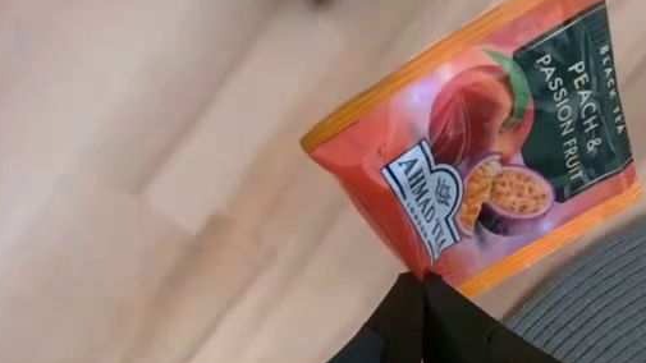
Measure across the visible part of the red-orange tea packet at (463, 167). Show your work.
Physical size ≈ 7.0 cm
Opposite edges: (371, 225), (615, 72)
Size in the image = sqrt((615 - 371)^2 + (225 - 72)^2) = 288 px
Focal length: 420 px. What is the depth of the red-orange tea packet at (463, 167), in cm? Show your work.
Depth = focal length * physical size / size in the image = 420 * 7.0 / 288 = 10.2 cm
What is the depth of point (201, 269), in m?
0.14
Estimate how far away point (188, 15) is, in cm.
13.4
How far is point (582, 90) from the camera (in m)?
0.10
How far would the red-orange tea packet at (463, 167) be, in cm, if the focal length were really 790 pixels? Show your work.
Depth = focal length * physical size / size in the image = 790 * 7.0 / 288 = 19.2 cm
